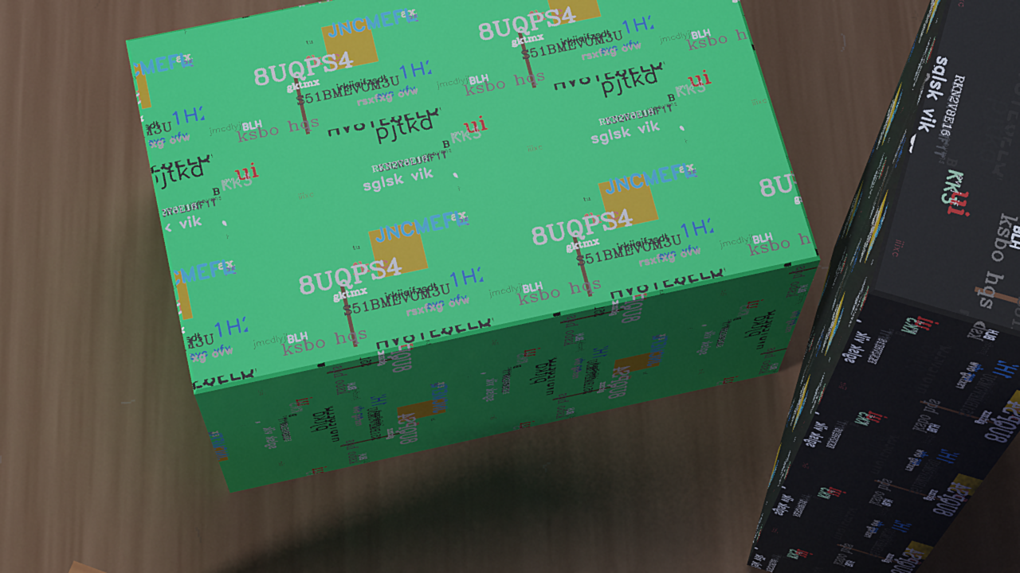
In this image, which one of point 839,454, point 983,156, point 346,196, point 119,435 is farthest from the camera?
point 119,435

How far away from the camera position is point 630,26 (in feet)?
1.808

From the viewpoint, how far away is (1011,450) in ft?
1.961

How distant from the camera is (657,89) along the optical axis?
54.5 centimetres

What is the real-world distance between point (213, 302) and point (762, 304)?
0.136 meters

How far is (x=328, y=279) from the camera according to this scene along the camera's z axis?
52.5 cm

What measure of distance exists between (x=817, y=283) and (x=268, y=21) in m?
0.172

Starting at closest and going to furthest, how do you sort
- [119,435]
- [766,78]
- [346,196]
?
[346,196] < [119,435] < [766,78]

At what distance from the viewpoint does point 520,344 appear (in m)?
0.535

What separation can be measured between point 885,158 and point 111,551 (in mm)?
235

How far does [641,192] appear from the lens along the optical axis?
0.534m

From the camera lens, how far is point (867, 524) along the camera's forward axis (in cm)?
52.3

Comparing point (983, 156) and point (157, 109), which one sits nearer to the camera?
point (983, 156)

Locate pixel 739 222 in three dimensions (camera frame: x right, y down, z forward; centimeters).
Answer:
(5.5, -1.5, 53.2)

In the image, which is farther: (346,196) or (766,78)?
(766,78)

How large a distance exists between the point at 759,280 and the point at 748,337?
0.134 ft

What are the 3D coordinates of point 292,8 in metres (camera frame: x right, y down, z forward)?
(-0.054, -0.070, 0.552)

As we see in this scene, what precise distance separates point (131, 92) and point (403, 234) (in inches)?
5.53

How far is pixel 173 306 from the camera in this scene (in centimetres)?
61.0

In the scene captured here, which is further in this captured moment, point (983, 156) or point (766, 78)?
point (766, 78)

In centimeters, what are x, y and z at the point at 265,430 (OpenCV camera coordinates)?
(-6.1, 3.6, 55.0)

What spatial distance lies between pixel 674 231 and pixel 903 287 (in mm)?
133

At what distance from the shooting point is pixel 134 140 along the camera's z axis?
62.8cm
